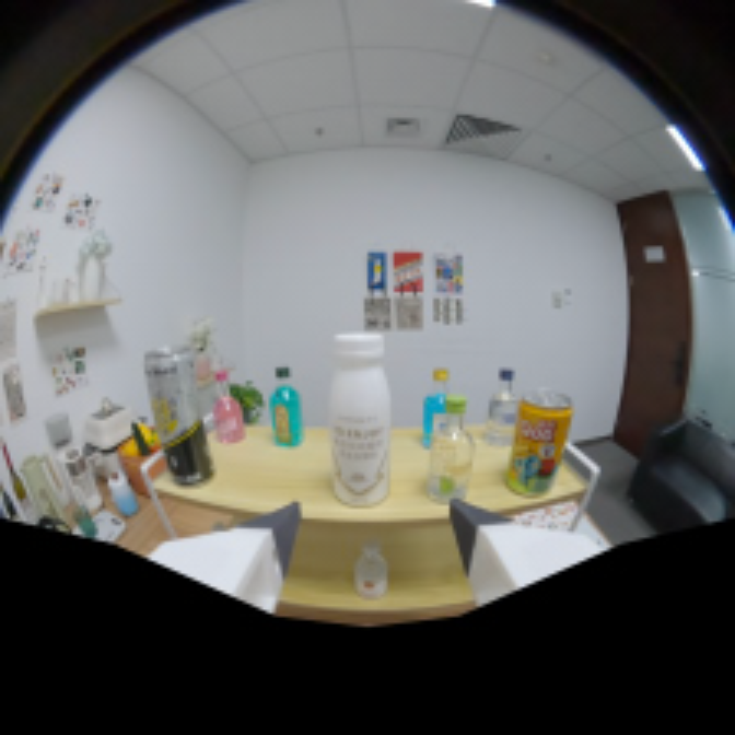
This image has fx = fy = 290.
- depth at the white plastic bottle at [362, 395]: 21.6 cm
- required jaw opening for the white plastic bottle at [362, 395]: 4.7 cm
